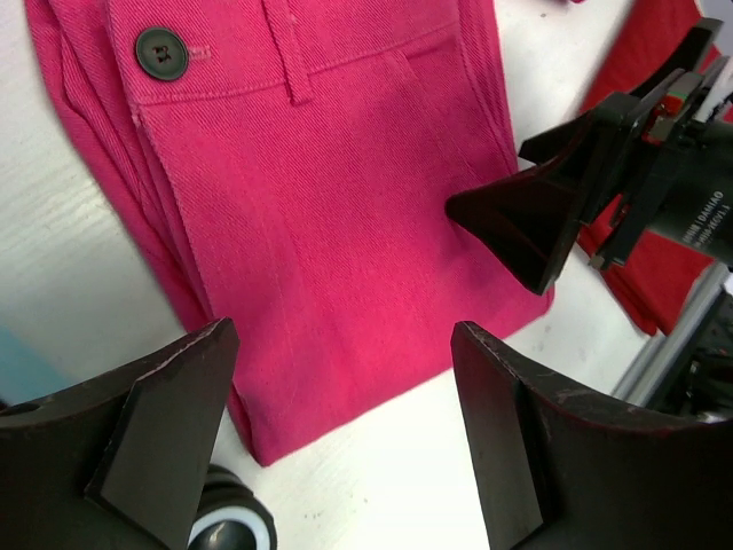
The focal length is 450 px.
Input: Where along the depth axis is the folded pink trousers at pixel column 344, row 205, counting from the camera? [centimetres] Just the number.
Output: 24.1
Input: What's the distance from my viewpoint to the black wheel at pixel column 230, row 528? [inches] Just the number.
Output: 8.0
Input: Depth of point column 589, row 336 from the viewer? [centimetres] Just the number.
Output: 38.2
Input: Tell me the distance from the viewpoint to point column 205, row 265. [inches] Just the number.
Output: 7.7
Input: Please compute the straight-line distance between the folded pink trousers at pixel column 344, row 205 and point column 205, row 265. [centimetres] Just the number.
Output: 8.1
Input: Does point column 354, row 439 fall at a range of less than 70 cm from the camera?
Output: Yep.
